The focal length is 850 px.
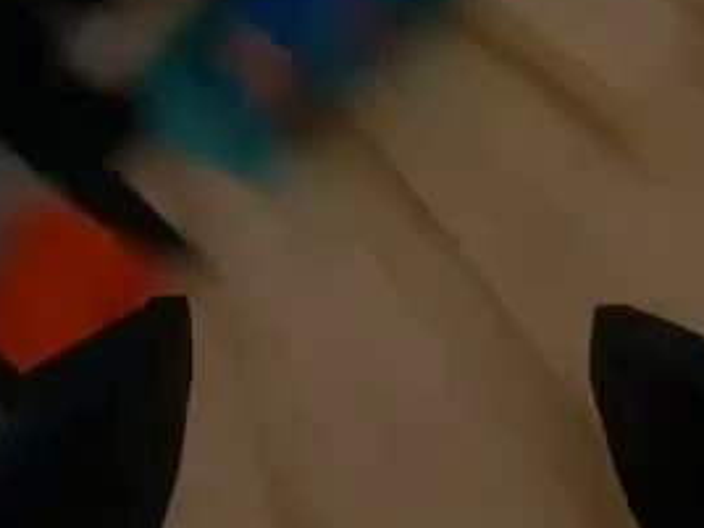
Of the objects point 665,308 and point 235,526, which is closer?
point 665,308

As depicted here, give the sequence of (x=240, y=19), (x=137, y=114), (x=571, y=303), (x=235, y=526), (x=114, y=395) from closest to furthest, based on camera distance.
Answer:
(x=114, y=395) → (x=571, y=303) → (x=235, y=526) → (x=240, y=19) → (x=137, y=114)

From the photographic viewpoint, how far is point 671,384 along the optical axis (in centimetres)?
8.9

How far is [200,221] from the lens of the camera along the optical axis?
53.4cm

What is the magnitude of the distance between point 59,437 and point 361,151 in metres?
0.39

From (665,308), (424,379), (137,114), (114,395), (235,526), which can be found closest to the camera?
(114,395)

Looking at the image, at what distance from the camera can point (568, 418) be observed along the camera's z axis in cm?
31.3

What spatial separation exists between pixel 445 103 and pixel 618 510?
8.32 inches

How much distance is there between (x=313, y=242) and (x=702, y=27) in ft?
0.70

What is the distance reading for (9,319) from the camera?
0.533 ft

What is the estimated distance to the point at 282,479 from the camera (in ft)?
1.30

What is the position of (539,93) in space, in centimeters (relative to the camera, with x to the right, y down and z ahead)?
(8.4, -7.7, 38.1)

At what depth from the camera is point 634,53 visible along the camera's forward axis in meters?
0.35

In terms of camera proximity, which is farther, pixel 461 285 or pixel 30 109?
pixel 461 285

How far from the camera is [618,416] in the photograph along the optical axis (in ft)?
0.33

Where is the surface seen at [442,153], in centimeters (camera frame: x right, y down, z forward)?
(4.3, -5.3, 40.8)

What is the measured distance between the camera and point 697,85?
328mm

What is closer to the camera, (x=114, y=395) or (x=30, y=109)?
(x=114, y=395)

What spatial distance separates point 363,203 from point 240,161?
0.08 meters

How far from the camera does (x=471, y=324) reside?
1.174ft

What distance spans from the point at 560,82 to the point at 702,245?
0.354ft

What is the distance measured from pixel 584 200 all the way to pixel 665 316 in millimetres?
62

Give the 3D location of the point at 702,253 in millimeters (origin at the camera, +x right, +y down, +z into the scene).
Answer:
(121, -4, 301)
